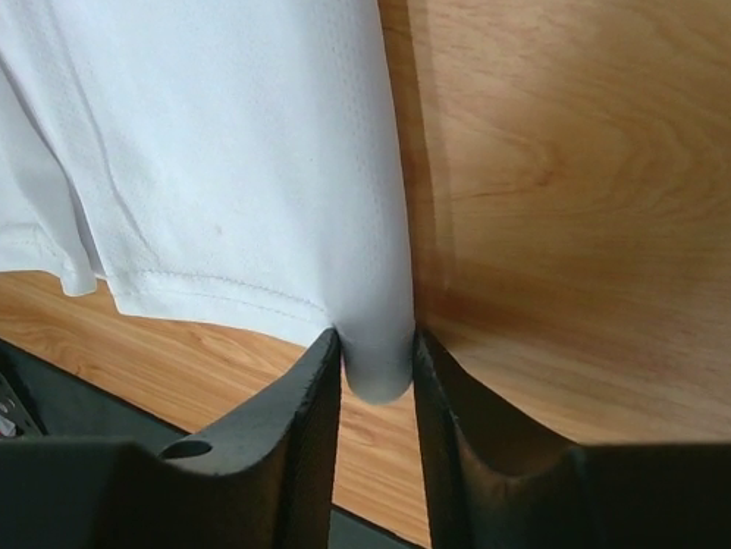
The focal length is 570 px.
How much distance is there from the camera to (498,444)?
76 mm

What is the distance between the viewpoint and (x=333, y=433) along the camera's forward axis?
12.7cm

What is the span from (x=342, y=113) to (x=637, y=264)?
63 millimetres

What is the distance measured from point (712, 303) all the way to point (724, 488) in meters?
0.08

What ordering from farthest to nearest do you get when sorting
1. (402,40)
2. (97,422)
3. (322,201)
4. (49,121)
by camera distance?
1. (97,422)
2. (49,121)
3. (322,201)
4. (402,40)

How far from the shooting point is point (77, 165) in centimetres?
17.0

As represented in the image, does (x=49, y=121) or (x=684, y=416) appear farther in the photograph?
(x=49, y=121)

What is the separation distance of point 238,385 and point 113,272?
2.50 inches

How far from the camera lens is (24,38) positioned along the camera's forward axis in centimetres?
15.0

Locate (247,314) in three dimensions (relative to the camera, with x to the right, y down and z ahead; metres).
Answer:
(-0.035, 0.012, 0.169)

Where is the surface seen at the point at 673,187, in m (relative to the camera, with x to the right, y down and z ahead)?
(0.052, -0.015, 0.094)

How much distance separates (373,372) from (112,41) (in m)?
0.10

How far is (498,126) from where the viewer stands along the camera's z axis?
105 millimetres

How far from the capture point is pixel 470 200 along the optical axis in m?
0.12

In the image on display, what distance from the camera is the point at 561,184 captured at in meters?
0.10

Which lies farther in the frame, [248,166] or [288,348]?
[288,348]

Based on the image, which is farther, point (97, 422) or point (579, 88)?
point (97, 422)

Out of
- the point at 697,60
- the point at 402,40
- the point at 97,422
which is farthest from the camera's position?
the point at 97,422

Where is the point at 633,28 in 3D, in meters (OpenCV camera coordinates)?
(0.041, -0.037, 0.084)

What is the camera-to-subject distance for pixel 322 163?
0.393 feet

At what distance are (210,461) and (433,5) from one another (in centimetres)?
8.1

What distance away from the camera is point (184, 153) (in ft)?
0.49
